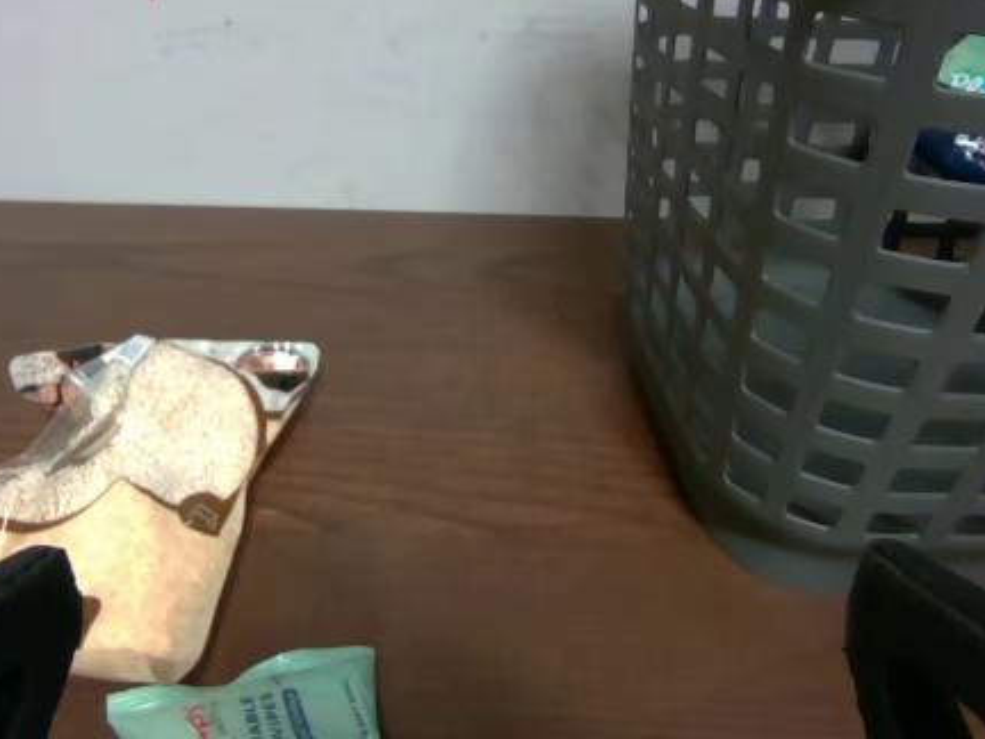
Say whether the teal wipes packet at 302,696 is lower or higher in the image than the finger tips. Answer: Lower.
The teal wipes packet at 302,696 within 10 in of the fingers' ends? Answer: Yes.
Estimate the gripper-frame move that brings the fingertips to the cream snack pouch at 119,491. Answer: Left by 5.1 in; down by 4.9 in; forward by 7.0 in.
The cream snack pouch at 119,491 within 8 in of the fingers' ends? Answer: No.
